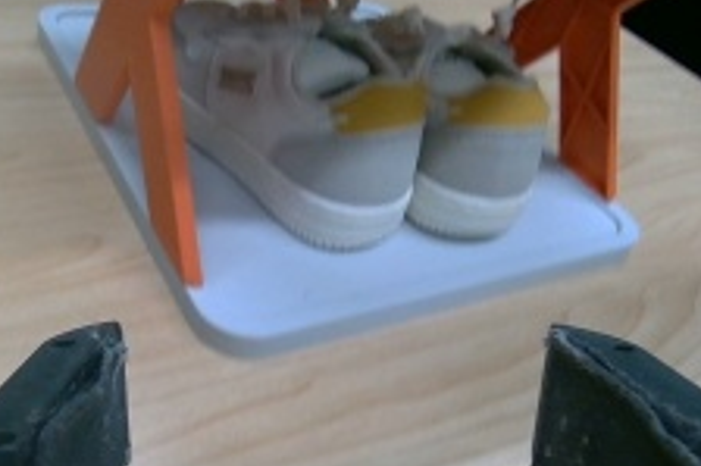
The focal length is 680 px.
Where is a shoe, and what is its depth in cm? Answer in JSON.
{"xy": [305, 104], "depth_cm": 25.8}
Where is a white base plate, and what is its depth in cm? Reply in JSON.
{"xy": [289, 295], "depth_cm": 26.5}
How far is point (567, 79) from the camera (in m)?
0.357
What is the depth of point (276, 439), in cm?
22.9
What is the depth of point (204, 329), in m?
0.247
